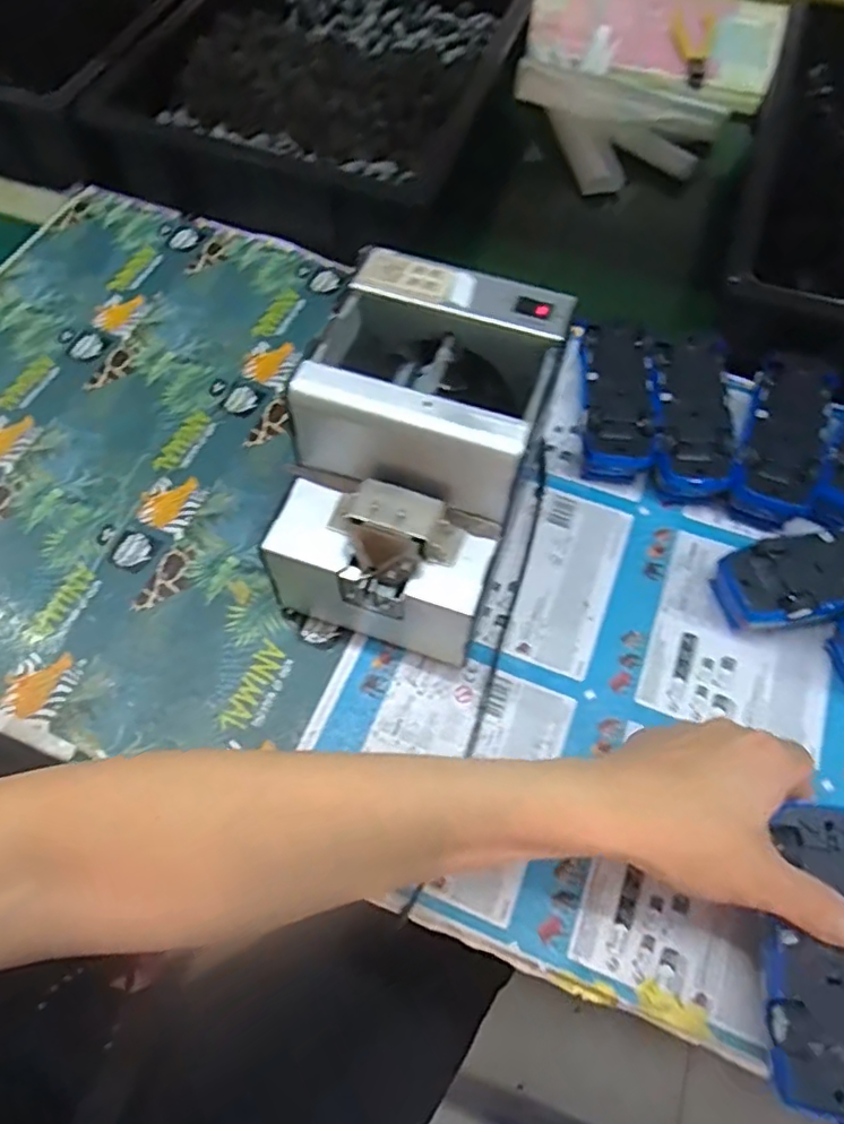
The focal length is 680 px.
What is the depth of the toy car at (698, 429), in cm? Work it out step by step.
Edge pixels: (694, 336), (690, 503)
Physical size ≈ 12.0 cm
Size in the image = sqrt((694 - 690)^2 + (503 - 336)^2) = 167 px
Depth = focal length * physical size / size in the image = 680 * 12.0 / 167 = 48.9 cm
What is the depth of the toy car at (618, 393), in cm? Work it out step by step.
Edge pixels: (618, 326), (619, 482)
Physical size ≈ 11.4 cm
Size in the image = sqrt((619 - 618)^2 + (482 - 326)^2) = 156 px
Depth = focal length * physical size / size in the image = 680 * 11.4 / 156 = 49.7 cm
